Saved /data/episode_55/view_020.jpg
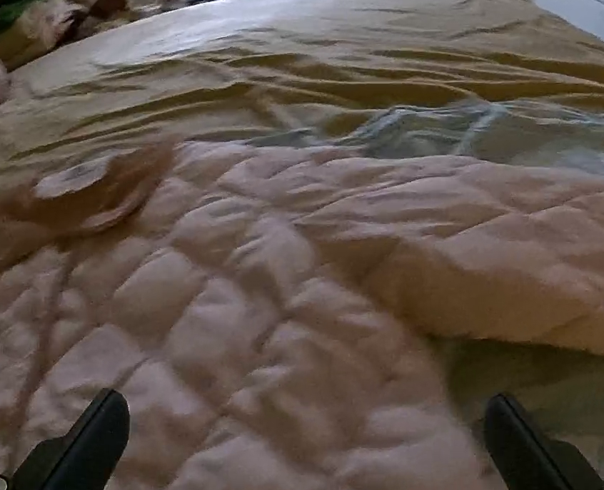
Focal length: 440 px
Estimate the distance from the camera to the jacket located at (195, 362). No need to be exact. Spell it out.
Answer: Two hundred thirty-three millimetres
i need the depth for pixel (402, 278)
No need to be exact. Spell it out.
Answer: Two hundred thirty-one millimetres
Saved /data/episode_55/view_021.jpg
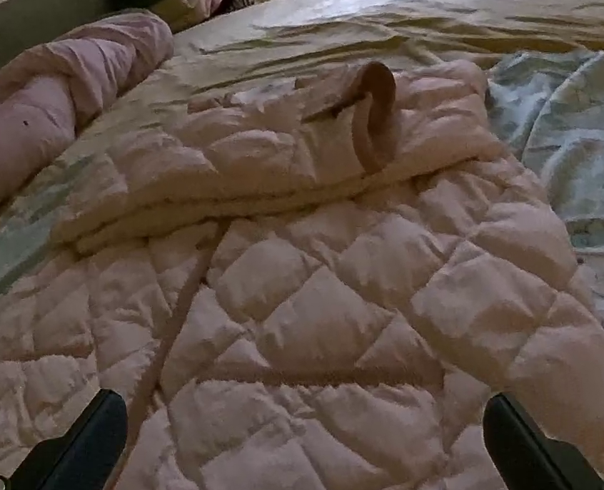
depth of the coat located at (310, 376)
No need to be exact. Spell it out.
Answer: Two hundred seventeen millimetres
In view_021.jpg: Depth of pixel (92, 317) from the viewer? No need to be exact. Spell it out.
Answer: Three hundred twenty-seven millimetres
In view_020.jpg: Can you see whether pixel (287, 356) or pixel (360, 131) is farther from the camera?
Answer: Pixel (360, 131)
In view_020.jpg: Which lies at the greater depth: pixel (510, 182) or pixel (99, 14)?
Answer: Pixel (99, 14)
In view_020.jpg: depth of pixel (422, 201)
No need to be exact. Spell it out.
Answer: Two hundred seventy-one millimetres
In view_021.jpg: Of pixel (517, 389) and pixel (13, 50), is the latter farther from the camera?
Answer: Yes
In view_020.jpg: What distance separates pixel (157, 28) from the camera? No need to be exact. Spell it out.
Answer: One thousand one hundred eighty-four millimetres
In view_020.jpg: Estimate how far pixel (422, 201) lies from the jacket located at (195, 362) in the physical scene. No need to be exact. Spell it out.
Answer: One hundred sixty-nine millimetres
